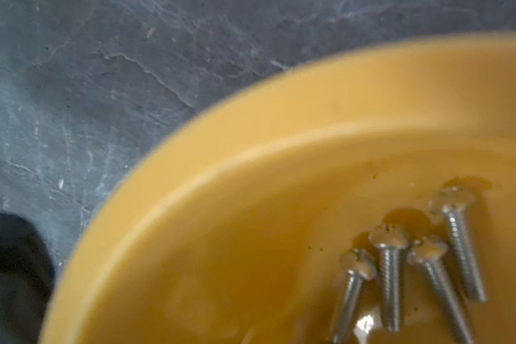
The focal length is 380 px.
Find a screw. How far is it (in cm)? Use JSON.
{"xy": [429, 249], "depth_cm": 8.4}
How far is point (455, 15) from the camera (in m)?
0.08
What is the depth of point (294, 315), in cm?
9.8
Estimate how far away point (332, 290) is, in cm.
9.6
